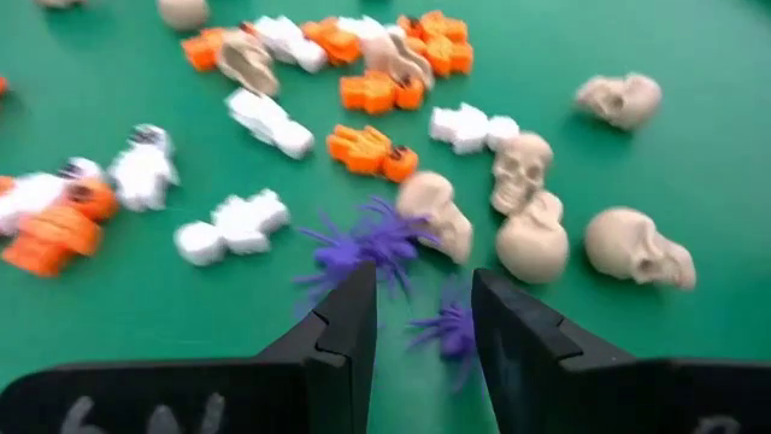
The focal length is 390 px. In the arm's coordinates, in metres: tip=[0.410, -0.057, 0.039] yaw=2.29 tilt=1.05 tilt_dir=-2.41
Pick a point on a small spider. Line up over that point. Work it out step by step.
Small spider: at (448, 328)
Going straight down, the gripper lands at: (422, 320)
Error right in the image ≈ 0.008 m
Error up in the image ≈ -0.003 m
Image right, in the arm's axes = (cos(yaw), sin(yaw)) = (cos(2.29), sin(2.29)) = (-0.659, 0.752)
Image up, in the arm's axes = (-sin(yaw), cos(yaw)) = (-0.752, -0.659)
Move = error right * image right + error up * image up = 0.008 * (-0.659, 0.752) + (-0.003) * (-0.752, -0.659) = (-0.003, 0.008) m
New position = tip + move = (0.410, -0.057) + (-0.003, 0.008) = (0.407, -0.049) m
Length of the move = sqrt((-0.003)^2 + 0.008^2) = 0.009 m
Lined up before the move (within 0.02 m)? 0.009 < 0.02, so yes
